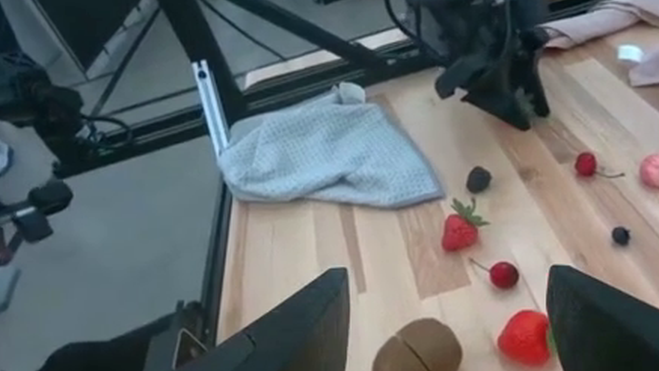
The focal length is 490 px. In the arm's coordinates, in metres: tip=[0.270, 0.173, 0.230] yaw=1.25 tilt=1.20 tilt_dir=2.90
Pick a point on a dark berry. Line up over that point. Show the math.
Dark berry: at (480, 177)
Where the gripper would land: below the picture
Gap right in the picture ~ 0.019 m
Gap up in the picture ~ 0.316 m
Picture right, in the arm's axes = (cos(yaw), sin(yaw)) = (cos(1.25), sin(1.25)) = (0.315, 0.949)
Picture up, in the arm's axes = (-sin(yaw), cos(yaw)) = (-0.949, 0.315)
Move = gap right * picture right + gap up * picture up = 0.019 * (0.315, 0.949) + 0.316 * (-0.949, 0.315) = (-0.294, 0.118) m
Goal = tip + move = (0.270, 0.173) + (-0.294, 0.118) = (-0.024, 0.291) m
Length of the move = sqrt((-0.294)**2 + 0.118**2) = 0.317 m
Already lined up (within 0.02 m)? 0.317 >= 0.02, so no
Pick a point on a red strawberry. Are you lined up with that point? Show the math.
Red strawberry: at (463, 222)
Where the gripper would land: below the picture
Gap right in the picture ~ -0.002 m
Gap up in the picture ~ 0.248 m
Picture right, in the arm's axes = (cos(yaw), sin(yaw)) = (cos(1.25), sin(1.25)) = (0.315, 0.949)
Picture up, in the arm's axes = (-sin(yaw), cos(yaw)) = (-0.949, 0.315)
Move = gap right * picture right + gap up * picture up = -0.002 * (0.315, 0.949) + 0.248 * (-0.949, 0.315) = (-0.236, 0.076) m
Goal = tip + move = (0.270, 0.173) + (-0.236, 0.076) = (0.034, 0.249) m
Length of the move = sqrt((-0.236)**2 + 0.076**2) = 0.248 m
Lined up (within 0.02 m)? 0.248 >= 0.02, so no
